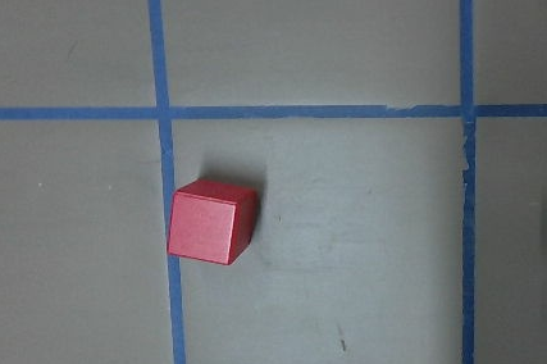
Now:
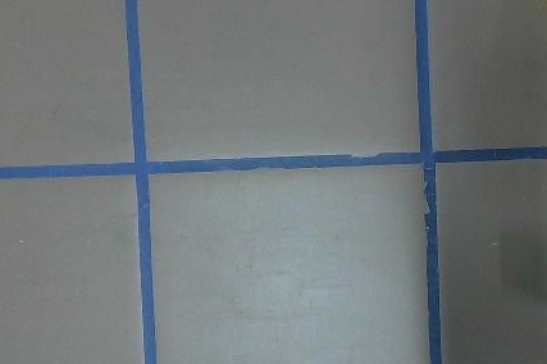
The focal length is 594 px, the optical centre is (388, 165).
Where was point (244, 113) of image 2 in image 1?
[273, 57]
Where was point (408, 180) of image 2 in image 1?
[446, 134]
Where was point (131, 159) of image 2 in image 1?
[152, 103]
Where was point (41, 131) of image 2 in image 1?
[59, 70]
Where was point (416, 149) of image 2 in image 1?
[456, 102]
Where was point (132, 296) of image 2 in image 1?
[157, 244]
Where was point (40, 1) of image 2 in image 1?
out of view
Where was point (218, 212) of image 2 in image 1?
[246, 161]
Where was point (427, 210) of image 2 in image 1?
[465, 167]
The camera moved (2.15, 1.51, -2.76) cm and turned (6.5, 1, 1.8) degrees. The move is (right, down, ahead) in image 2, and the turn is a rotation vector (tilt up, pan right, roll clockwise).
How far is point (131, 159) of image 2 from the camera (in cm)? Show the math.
In image 1: (152, 103)
Lens distortion: small
Corrected for the turn = (152, 103) rotated by (-6.5, -1, -1.8) degrees = (140, 178)
Disparity in y = 178 − 159 = 19 px
Pixels from centre = 178 − 165 = 13 px
Depth = (focal length × move down − pixels from centre × move ahead) ÷ disparity = (594 × 1.51 − 13 × (-2.76)) ÷ 19 = (896.94 − (-35.88)) ÷ 19 = 932.82 ÷ 19 = 49.1 cm
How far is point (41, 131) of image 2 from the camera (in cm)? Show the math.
In image 1: (59, 70)
Lens distortion: small
Corrected for the turn = (59, 70) rotated by (-6.5, -1, -1.8) degrees = (47, 148)
Disparity in y = 148 − 131 = 17 px
Pixels from centre = 148 − 165 = -17 px
Depth = (focal length × move down − pixels from centre × move ahead) ÷ disparity = (594 × 1.51 − (-17) × (-2.76)) ÷ 17 = (896.94 − 46.92) ÷ 17 = 850.02 ÷ 17 = 50.0 cm
